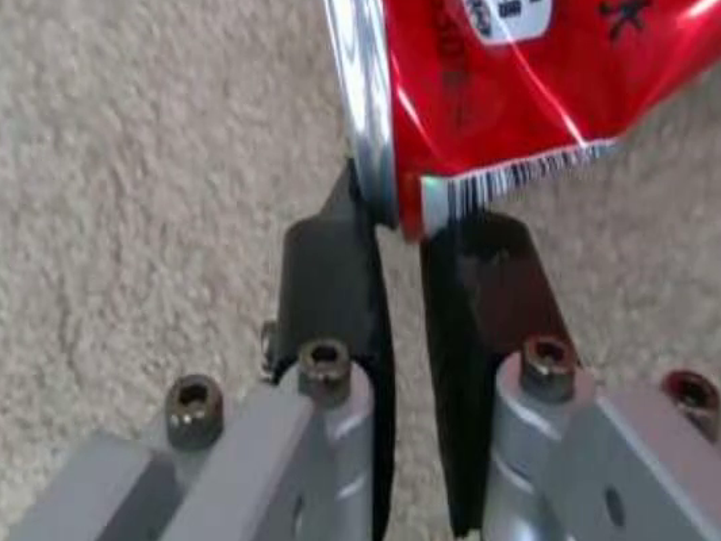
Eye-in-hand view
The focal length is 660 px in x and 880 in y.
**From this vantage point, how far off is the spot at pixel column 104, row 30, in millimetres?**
181 mm

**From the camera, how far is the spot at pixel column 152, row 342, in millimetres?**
180 mm

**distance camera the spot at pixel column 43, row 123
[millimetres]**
191 mm

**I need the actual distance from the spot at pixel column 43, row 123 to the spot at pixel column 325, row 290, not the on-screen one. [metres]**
0.134 m

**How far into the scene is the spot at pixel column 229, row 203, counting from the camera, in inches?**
6.6 in

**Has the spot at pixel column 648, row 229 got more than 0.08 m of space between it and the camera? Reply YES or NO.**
YES

